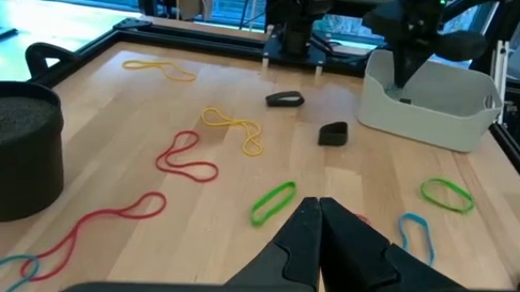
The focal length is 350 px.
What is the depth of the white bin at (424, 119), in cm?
47.5
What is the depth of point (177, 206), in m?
0.370
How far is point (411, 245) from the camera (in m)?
0.364
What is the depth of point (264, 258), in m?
0.067
